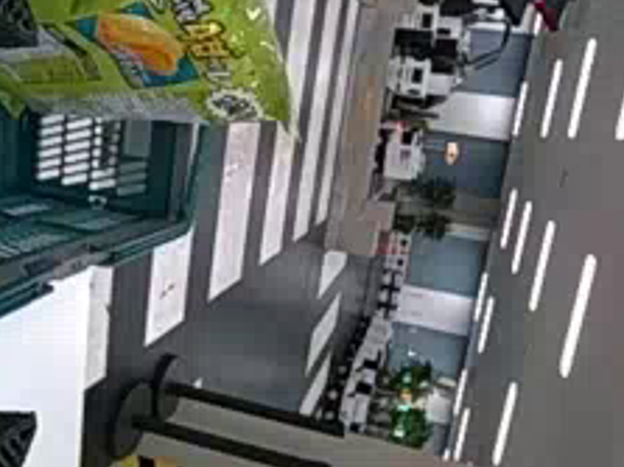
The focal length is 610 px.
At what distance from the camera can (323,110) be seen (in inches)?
211.08

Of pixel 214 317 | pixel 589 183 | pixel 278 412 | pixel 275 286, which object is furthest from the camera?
pixel 589 183

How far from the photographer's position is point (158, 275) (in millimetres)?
2622

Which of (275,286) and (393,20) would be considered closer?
(275,286)

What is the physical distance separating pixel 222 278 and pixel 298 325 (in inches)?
107.05

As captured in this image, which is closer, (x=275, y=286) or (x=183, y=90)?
(x=183, y=90)

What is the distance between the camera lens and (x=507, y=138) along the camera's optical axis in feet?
46.469

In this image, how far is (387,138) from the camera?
911.7 centimetres

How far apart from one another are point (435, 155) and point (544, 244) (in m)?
6.202

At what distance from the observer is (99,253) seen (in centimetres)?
36.0

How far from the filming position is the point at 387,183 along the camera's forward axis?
33.243 ft

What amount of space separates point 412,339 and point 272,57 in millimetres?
14955

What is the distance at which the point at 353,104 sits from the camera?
6824 millimetres

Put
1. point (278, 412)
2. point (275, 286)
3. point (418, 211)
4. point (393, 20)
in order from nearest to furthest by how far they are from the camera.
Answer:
point (278, 412), point (275, 286), point (393, 20), point (418, 211)

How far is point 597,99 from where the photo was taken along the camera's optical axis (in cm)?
717.8

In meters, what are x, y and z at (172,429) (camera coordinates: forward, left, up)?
(2.481, 0.583, -0.814)

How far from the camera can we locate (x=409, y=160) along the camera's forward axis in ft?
30.774

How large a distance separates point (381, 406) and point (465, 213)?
5.721 meters

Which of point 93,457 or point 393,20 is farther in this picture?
point 393,20

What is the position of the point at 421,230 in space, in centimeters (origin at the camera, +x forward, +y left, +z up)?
(1469.7, -255.9, 6.7)

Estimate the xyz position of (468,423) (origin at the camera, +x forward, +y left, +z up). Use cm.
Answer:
(1168.7, -292.4, -359.3)

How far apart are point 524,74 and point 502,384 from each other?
7.683 metres

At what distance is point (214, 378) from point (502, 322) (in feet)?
25.774
